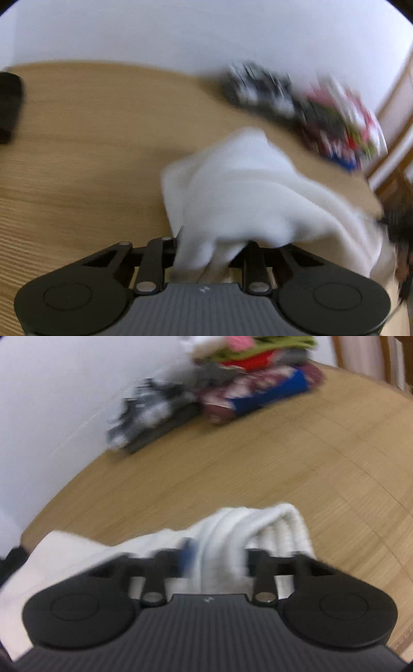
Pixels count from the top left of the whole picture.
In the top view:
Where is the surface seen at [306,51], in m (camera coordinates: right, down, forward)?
(0.428, -0.554, 0.596)

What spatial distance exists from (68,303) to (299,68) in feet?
3.07

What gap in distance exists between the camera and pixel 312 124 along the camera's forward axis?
64.1cm

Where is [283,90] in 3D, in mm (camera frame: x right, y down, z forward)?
(301, -349, 639)

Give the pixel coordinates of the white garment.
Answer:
(245,196)

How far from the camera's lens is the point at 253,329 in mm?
39

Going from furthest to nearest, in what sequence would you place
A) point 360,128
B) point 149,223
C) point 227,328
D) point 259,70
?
point 259,70
point 360,128
point 149,223
point 227,328

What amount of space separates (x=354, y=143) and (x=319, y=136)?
0.15 meters

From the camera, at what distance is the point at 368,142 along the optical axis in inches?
20.18

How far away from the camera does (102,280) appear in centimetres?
5.7

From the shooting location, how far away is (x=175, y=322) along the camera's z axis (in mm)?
42

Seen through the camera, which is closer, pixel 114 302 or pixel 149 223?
pixel 114 302

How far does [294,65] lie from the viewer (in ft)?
2.14

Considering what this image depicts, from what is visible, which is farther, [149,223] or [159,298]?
[149,223]

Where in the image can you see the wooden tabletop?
[78,145]

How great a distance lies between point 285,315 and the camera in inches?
1.70

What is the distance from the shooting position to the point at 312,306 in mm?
44

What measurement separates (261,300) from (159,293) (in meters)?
0.03
